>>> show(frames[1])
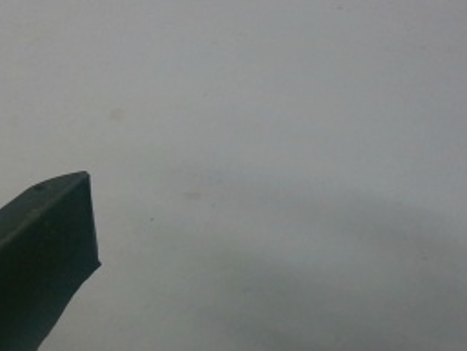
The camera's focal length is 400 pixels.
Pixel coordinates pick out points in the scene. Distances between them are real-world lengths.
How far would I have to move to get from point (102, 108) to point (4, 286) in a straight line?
135 millimeters

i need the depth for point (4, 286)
64 millimeters

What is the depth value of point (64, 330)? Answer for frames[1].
132 millimeters

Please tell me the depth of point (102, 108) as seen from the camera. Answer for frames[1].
187 millimeters

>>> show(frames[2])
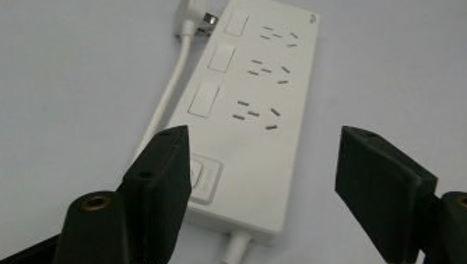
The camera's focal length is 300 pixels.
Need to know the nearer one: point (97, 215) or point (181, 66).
point (97, 215)

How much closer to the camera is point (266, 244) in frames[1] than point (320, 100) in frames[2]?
113 millimeters

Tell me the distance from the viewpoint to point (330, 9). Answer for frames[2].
333 millimeters

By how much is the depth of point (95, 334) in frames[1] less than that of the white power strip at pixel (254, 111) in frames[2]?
82 millimeters

